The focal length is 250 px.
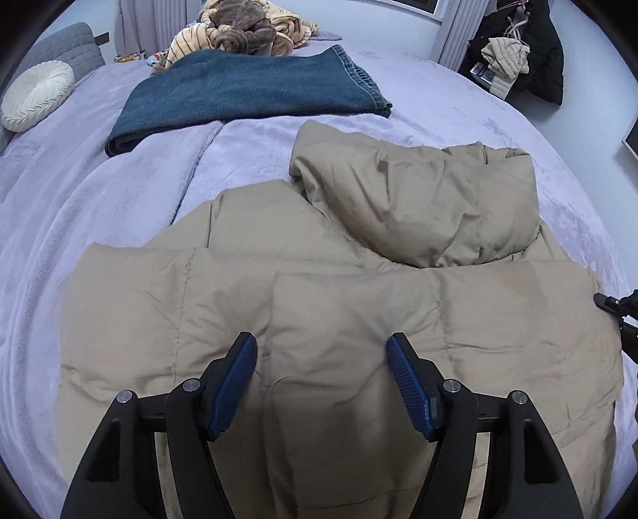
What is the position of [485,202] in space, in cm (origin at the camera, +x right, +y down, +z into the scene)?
(12.7, -5.3, 15.3)

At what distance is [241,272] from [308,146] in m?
0.107

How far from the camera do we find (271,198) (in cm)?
15.2

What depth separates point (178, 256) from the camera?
0.389ft

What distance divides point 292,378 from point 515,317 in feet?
0.454

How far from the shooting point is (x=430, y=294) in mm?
124

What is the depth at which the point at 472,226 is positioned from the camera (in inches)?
5.91

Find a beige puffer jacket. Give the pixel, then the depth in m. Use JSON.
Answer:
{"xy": [359, 295], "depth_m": 0.118}

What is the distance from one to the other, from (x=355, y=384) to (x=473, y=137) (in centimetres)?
47.0

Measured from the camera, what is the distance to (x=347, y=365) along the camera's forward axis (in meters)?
0.103

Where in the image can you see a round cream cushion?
[36, 93]

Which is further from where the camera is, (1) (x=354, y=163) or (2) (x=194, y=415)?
(1) (x=354, y=163)

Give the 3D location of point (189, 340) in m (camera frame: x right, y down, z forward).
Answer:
(-0.062, 0.032, 0.101)

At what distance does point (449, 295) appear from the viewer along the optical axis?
0.407ft

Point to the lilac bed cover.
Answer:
(99, 208)

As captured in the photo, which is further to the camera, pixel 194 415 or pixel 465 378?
pixel 465 378

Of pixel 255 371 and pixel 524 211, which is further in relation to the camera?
pixel 524 211

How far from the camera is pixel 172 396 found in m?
0.062

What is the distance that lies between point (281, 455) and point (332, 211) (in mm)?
142

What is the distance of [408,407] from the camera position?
0.251 ft
